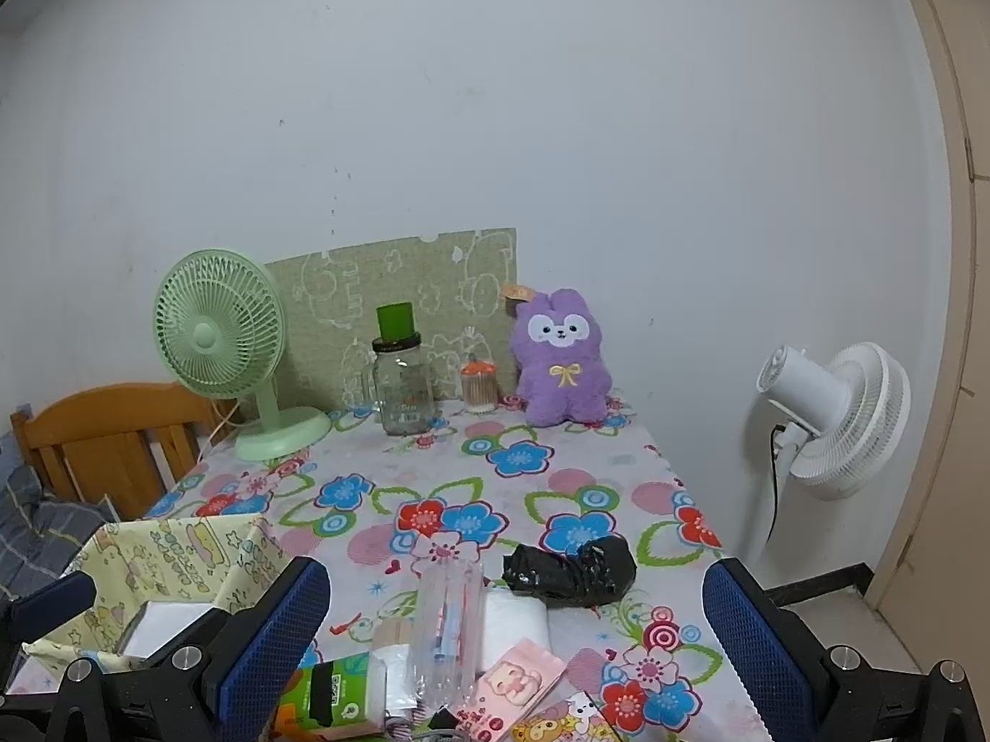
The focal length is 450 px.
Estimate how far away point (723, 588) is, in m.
0.10
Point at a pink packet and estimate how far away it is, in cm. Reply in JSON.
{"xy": [518, 680], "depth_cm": 25.0}
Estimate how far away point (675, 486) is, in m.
0.47
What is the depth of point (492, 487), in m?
0.50
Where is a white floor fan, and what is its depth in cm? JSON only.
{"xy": [848, 409], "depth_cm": 57.9}
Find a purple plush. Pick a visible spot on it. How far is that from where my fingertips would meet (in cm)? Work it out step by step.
Where the fingertips would meet: at (520, 556), depth ≈ 12.9 cm
Purple plush: at (554, 343), depth ≈ 63.1 cm
Forward = object depth − fingertip depth = 63.1 − 12.9 = 50.2 cm
Right of the fingertips ≈ 5.4 cm
Down from the fingertips ≈ -16.5 cm
Distance = √(forward² + right² + down²) = √(50.2² + 5.4² + (-16.5)²) = 53.1 cm
